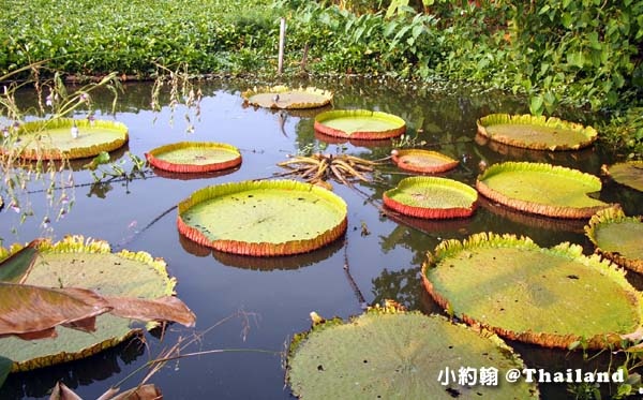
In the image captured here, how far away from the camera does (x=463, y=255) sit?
3.23m

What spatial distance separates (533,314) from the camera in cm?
273

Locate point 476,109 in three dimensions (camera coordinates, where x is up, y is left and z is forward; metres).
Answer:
(1.02, -1.75, 6.73)

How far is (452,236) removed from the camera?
12.0 feet

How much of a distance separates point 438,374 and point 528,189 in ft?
7.71

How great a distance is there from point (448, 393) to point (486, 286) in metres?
0.85

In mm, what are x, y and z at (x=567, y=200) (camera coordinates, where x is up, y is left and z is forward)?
(0, -1697, 4109)

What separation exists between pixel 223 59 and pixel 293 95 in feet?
5.86

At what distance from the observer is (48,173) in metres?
4.39

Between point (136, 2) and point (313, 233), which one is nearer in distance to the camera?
point (313, 233)

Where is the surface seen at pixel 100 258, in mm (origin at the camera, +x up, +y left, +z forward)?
(-299, 1124, 3025)

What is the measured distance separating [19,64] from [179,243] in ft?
13.6

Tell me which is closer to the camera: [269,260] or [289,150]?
[269,260]

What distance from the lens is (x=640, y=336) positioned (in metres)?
2.54

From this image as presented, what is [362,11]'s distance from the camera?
9.80m

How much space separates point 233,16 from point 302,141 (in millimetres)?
4813

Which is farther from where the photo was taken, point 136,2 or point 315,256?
point 136,2

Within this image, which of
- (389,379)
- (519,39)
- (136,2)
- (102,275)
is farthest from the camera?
(136,2)

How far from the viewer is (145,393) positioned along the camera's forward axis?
1691mm

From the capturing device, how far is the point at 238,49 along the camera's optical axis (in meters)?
8.73

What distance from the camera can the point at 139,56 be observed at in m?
7.11

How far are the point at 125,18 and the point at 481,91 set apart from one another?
534 cm

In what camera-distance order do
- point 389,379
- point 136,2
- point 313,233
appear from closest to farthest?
1. point 389,379
2. point 313,233
3. point 136,2
